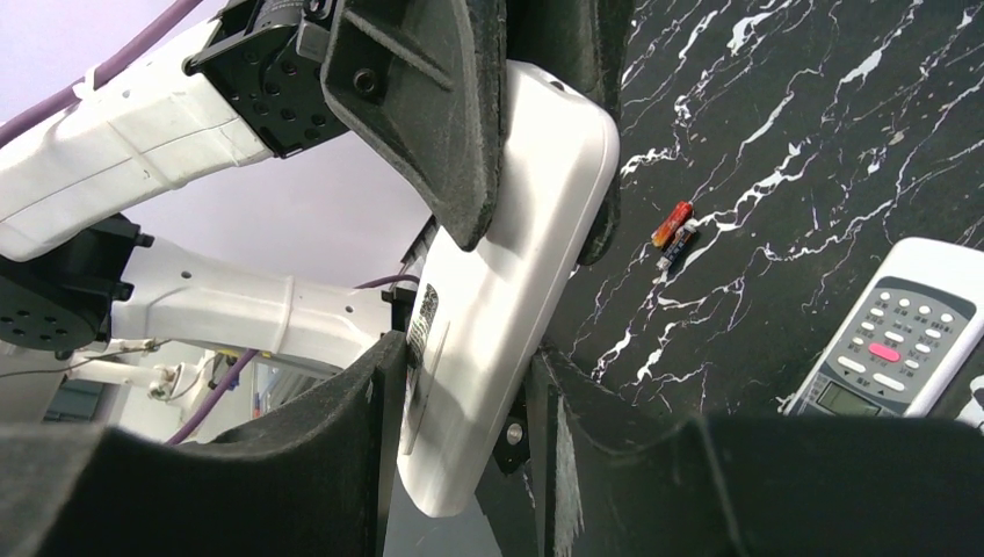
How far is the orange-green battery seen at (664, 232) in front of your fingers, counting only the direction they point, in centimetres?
21.9 cm.
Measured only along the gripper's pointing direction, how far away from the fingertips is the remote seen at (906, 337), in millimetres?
63 mm.
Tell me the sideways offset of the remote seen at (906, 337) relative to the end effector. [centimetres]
Right by 23.0 cm.
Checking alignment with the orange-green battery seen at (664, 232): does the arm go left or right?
Right.
